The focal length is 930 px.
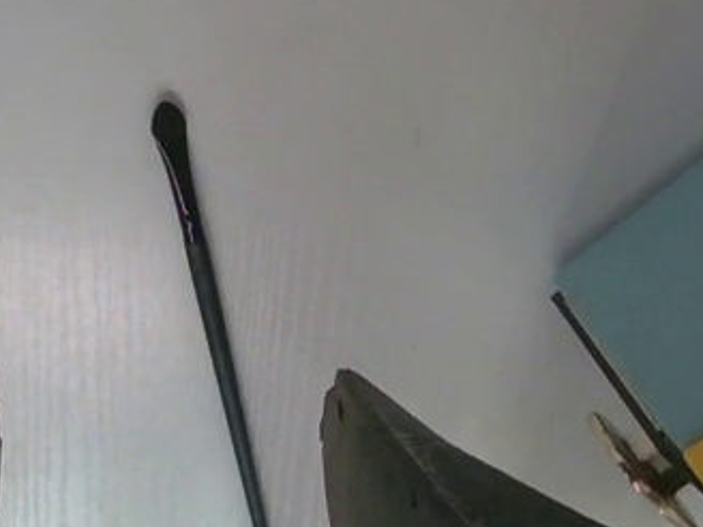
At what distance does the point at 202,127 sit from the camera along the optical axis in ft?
0.761

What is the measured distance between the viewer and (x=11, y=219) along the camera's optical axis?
0.233 m

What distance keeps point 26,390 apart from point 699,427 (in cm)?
17.4

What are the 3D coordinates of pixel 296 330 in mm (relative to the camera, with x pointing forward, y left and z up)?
(268, 17, -19)

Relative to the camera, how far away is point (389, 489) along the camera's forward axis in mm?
107

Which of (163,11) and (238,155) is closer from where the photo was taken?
(163,11)

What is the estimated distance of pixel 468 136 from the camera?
0.249 m

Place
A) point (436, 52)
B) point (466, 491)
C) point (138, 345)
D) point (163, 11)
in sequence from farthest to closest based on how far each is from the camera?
1. point (138, 345)
2. point (436, 52)
3. point (163, 11)
4. point (466, 491)

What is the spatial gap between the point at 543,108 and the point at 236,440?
130 mm

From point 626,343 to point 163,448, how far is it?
0.443 feet

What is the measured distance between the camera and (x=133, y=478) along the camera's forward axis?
284mm

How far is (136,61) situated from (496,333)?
0.433 feet

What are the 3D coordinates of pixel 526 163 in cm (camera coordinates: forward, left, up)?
(25.7, -4.4, 2.6)

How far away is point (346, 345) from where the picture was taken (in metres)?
0.274

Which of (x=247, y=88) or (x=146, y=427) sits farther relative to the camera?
(x=146, y=427)

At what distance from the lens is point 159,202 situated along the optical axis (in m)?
0.240

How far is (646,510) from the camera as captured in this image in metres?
0.329

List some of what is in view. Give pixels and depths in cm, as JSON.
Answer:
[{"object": "thin black brush", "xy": [211, 328], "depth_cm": 26.0}]
